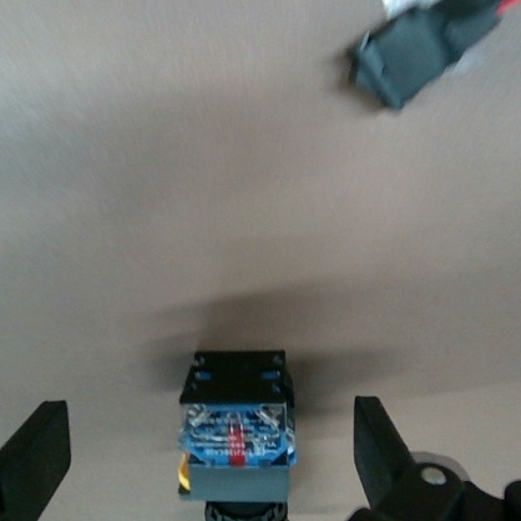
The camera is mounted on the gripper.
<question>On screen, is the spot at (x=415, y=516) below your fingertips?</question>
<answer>yes</answer>
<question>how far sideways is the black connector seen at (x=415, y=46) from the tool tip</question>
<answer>right: 5.4 cm</answer>
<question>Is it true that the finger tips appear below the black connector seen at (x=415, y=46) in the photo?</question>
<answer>yes</answer>
